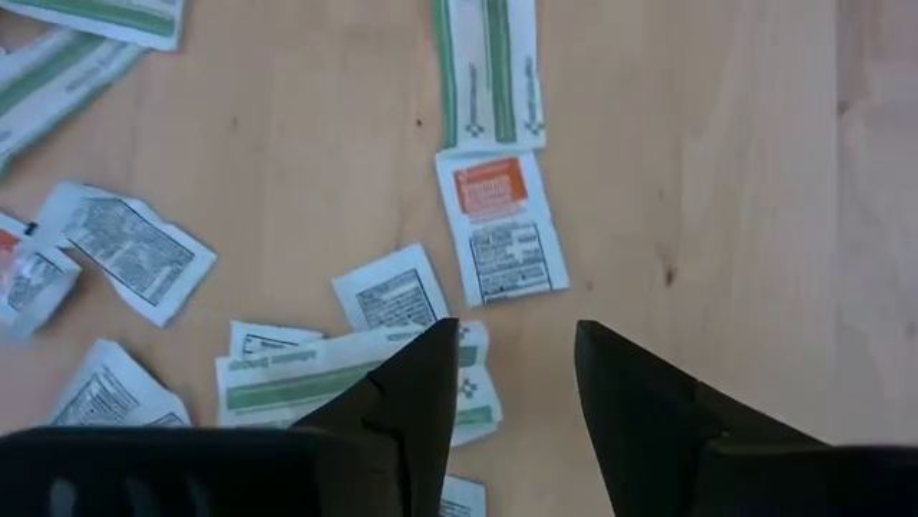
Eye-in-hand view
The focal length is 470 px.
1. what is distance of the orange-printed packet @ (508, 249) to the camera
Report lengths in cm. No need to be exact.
The orange-printed packet @ (508, 249) sits about 15 centimeters away.
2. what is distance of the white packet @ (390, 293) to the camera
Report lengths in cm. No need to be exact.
The white packet @ (390, 293) sits about 15 centimeters away.
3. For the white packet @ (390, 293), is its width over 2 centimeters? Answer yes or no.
yes
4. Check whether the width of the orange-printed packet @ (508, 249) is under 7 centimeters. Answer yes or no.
yes
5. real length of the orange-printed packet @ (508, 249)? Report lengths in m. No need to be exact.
It's about 0.05 meters long.
